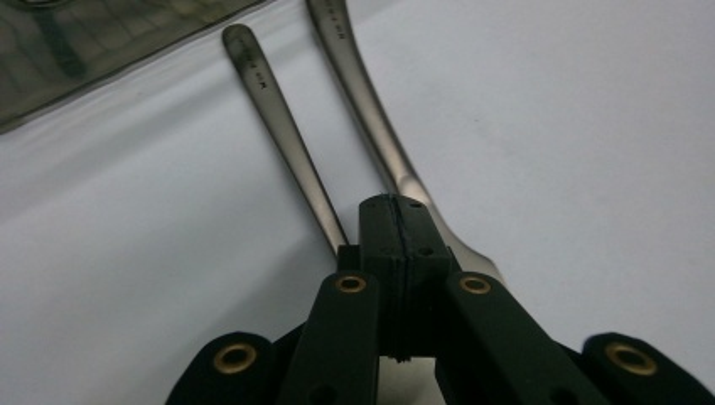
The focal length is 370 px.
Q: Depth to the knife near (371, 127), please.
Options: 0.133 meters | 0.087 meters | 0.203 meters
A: 0.133 meters
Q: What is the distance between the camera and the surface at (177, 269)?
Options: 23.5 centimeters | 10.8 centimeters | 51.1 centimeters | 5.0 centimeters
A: 10.8 centimeters
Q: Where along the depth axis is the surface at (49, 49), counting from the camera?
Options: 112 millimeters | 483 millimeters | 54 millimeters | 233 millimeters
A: 112 millimeters
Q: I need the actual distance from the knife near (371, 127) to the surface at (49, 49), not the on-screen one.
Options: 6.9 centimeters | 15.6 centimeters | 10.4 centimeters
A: 10.4 centimeters
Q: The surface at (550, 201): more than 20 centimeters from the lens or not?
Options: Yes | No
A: No
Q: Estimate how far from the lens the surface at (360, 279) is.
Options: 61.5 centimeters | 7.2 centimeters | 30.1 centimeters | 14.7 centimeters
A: 7.2 centimeters
